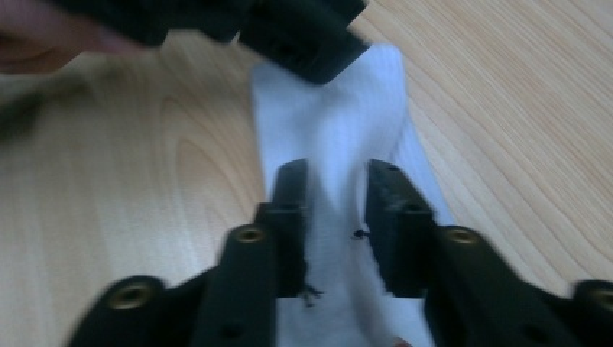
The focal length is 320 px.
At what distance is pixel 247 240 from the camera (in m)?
0.068

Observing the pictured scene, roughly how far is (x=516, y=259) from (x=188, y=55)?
0.183m

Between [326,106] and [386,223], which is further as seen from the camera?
[326,106]

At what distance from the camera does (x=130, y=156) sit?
0.149 m

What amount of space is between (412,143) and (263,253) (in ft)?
0.312

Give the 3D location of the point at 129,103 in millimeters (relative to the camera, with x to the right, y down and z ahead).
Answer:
(-91, -36, 162)

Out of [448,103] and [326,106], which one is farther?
[448,103]

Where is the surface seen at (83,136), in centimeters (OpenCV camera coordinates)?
(-11.1, -1.8, 15.5)

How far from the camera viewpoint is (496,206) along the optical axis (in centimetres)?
12.9

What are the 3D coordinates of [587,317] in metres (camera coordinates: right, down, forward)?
(0.047, 0.024, 0.052)

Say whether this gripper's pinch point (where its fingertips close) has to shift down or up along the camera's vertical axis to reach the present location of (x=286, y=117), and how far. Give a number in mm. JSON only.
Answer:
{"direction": "up", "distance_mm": 30}

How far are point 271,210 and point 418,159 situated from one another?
8.2cm

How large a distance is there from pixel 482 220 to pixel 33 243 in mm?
190

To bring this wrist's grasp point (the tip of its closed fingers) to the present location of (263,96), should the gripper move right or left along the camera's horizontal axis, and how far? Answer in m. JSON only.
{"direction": "left", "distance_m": 0.027}

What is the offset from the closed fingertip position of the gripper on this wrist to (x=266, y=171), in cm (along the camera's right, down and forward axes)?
(-2.5, -0.7, 1.5)

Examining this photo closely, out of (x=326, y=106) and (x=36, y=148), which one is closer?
(x=326, y=106)

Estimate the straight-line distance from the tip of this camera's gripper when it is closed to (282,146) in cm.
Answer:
3.0

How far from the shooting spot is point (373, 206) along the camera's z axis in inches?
3.56

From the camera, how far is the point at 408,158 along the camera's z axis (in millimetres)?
129

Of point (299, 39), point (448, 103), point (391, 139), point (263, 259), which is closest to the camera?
point (263, 259)

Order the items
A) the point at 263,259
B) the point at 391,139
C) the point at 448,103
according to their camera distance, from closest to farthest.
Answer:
1. the point at 263,259
2. the point at 391,139
3. the point at 448,103

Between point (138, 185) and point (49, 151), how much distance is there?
0.053 m

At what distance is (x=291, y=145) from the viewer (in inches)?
5.06

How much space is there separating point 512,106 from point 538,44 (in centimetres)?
4.3

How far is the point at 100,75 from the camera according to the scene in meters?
0.171

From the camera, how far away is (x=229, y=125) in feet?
0.501

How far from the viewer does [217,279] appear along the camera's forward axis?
0.057 m
